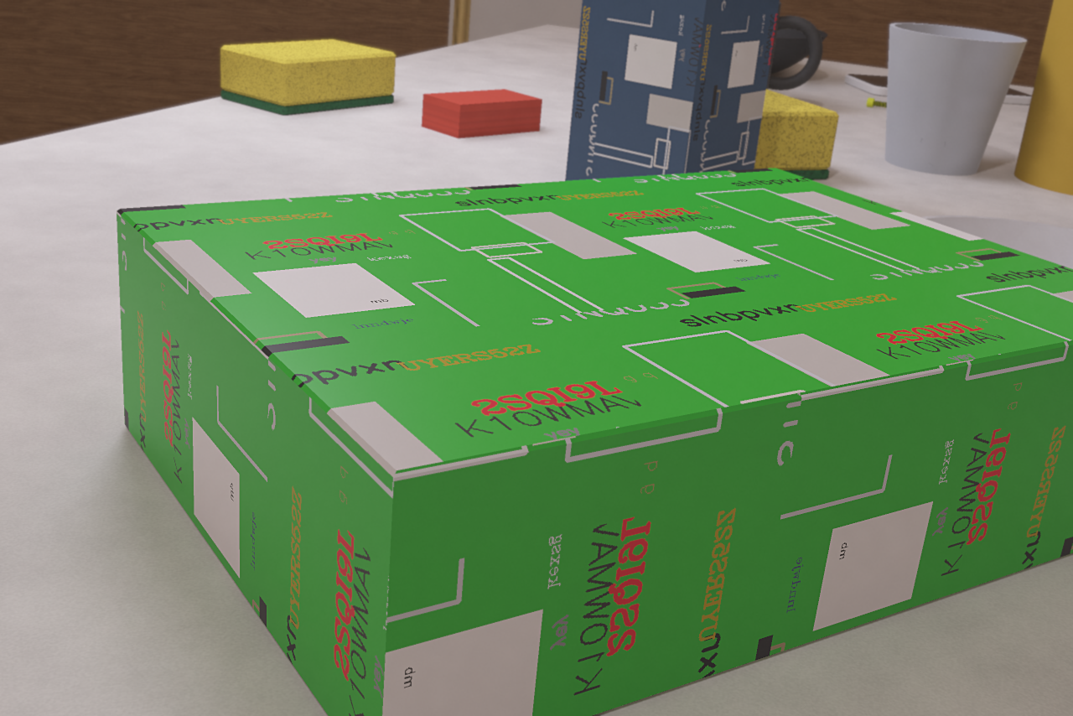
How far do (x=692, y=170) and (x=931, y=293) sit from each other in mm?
314

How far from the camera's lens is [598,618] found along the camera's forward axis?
0.769 feet

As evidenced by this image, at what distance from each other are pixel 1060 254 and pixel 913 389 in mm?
340

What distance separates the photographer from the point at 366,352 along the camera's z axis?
0.800ft

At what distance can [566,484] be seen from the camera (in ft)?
0.713

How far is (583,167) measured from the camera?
0.648 meters

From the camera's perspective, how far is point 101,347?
399mm

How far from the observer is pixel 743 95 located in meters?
0.640

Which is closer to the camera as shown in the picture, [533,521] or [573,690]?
[533,521]

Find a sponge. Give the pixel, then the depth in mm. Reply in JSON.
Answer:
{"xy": [307, 76], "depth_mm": 777}

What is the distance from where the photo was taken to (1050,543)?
1.035 feet

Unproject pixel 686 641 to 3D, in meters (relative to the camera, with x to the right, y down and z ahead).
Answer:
(0.031, 0.058, 0.251)

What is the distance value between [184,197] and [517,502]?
40.9cm

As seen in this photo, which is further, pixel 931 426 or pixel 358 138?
pixel 358 138

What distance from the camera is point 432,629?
21.3 cm

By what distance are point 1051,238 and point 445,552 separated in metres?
0.442

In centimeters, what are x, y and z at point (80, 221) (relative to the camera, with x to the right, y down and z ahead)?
(-19.4, -5.8, 52.6)

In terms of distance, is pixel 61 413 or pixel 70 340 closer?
pixel 61 413
